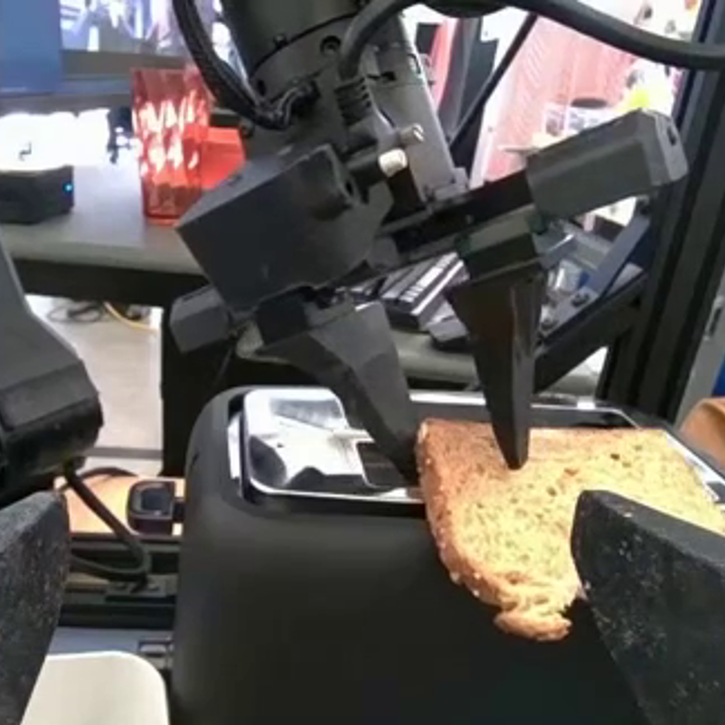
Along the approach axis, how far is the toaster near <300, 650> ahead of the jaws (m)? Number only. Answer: 0.119
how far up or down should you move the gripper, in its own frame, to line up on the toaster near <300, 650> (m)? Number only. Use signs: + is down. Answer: 0.115
